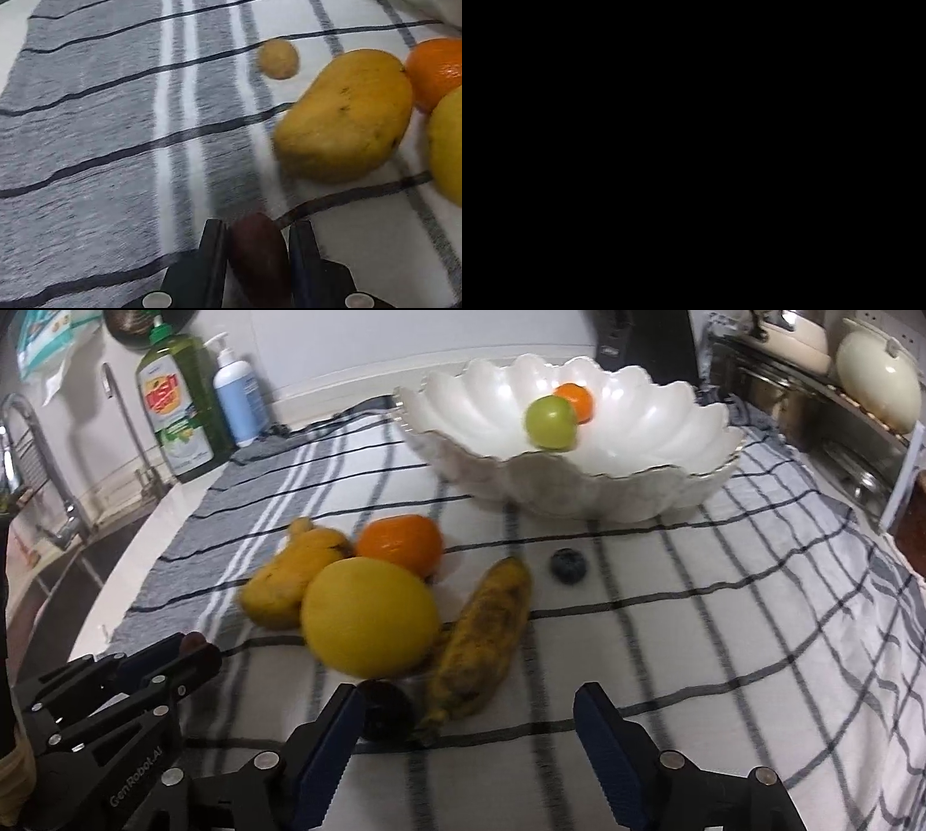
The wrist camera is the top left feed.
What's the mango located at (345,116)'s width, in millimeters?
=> 46 millimeters
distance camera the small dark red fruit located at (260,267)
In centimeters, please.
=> 11.1 centimeters
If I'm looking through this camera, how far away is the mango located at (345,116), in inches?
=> 5.8 inches
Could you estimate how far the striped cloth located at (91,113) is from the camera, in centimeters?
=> 19.9 centimeters
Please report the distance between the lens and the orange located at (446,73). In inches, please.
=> 6.4 inches
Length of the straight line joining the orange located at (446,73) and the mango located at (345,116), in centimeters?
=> 6.2 centimeters
